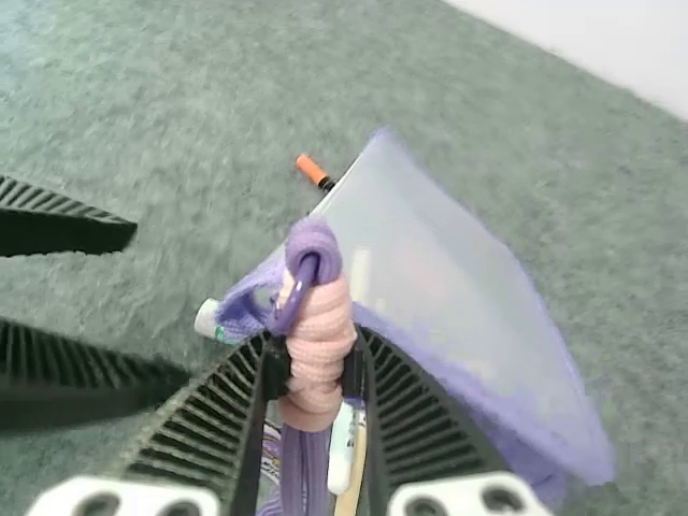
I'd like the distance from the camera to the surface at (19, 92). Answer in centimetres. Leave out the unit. 37.1
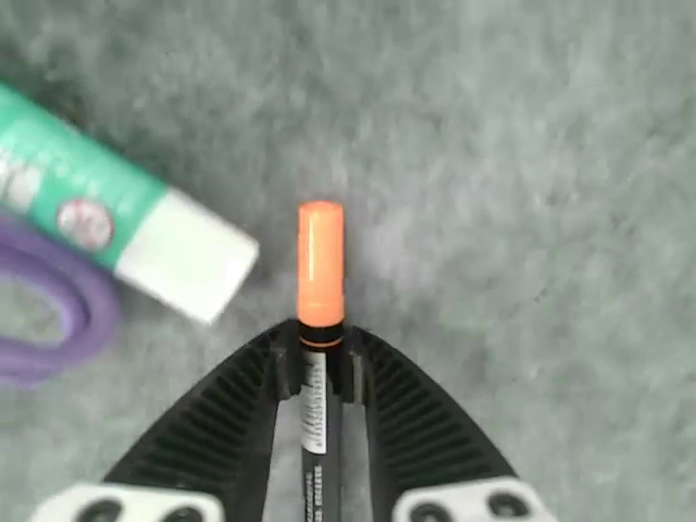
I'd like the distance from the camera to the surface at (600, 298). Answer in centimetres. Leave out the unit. 12.0
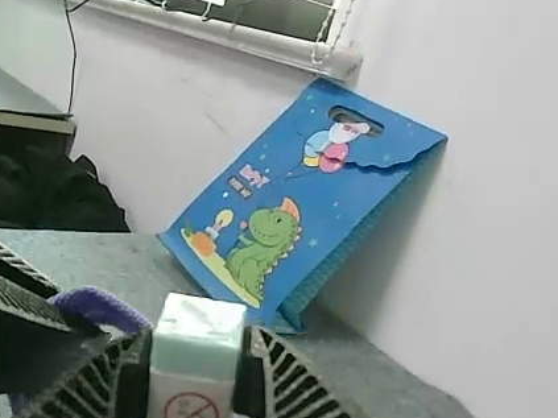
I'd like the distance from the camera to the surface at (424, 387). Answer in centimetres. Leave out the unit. 55.4
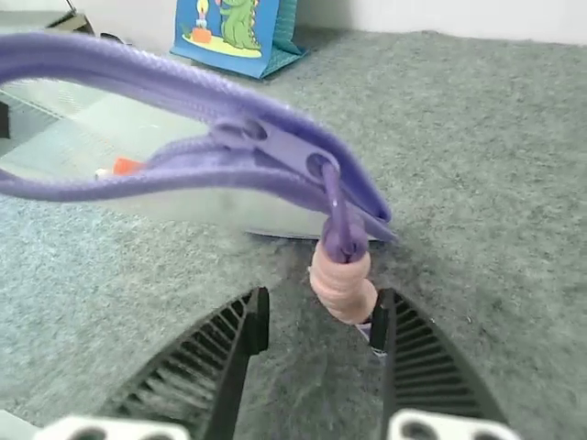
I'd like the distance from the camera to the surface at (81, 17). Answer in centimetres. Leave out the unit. 102.7
